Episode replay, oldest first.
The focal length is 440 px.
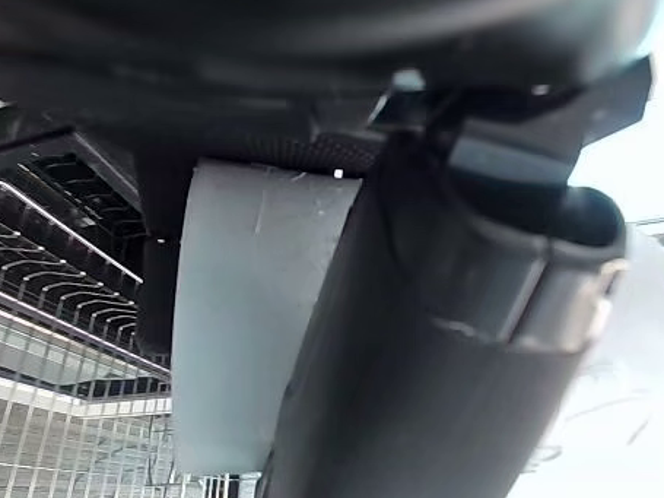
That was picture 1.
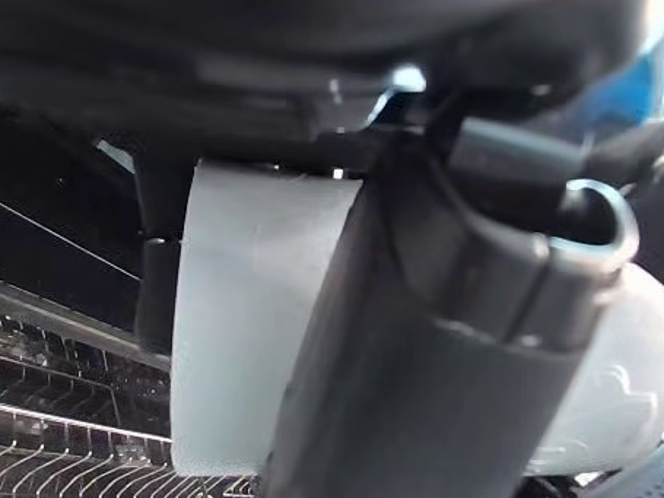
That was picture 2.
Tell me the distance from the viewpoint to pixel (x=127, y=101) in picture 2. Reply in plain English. In camera coordinates, pixel (x=127, y=101) in picture 2 has a depth of 0.054 meters.
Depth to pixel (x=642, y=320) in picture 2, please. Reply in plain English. The range from the camera to pixel (x=642, y=320) in picture 2 is 0.099 meters.
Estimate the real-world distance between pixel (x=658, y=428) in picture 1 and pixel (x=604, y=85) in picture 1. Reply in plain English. The direct distance between pixel (x=658, y=428) in picture 1 and pixel (x=604, y=85) in picture 1 works out to 0.089 meters.
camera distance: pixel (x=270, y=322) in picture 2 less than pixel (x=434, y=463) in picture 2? No
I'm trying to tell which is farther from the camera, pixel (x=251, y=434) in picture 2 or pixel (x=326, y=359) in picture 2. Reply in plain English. Measured from the camera, the farther of pixel (x=251, y=434) in picture 2 and pixel (x=326, y=359) in picture 2 is pixel (x=251, y=434) in picture 2.
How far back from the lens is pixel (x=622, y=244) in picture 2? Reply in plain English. The z-distance from the camera to pixel (x=622, y=244) in picture 2 is 0.054 meters.
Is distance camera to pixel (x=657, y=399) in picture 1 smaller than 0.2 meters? Yes
